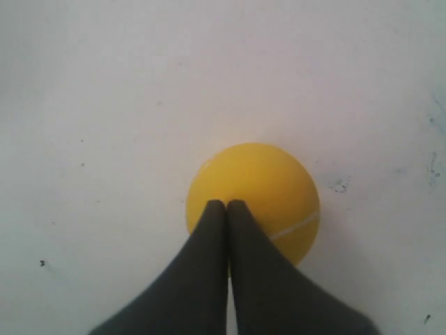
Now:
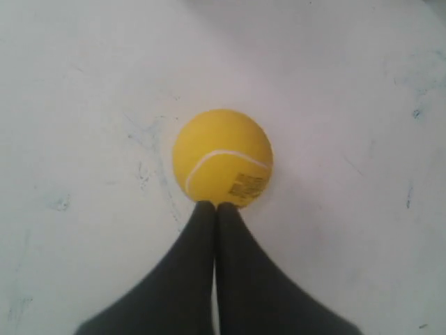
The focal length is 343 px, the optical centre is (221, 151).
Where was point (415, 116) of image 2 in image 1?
out of view
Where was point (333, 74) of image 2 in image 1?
out of view
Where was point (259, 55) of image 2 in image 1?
out of view
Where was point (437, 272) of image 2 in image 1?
out of view
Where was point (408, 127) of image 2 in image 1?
out of view
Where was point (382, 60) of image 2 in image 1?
out of view
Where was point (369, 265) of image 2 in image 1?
out of view
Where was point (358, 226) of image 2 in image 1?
out of view
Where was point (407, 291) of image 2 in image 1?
out of view
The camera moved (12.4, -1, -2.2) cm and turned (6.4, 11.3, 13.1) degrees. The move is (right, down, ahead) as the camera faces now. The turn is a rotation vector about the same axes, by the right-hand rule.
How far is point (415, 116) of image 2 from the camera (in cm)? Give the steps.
In image 1: out of view, so can't triangulate
Estimated depth ≈ 27.9 cm
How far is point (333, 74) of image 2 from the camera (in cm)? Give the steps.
In image 1: out of view, so can't triangulate
Estimated depth ≈ 26.5 cm
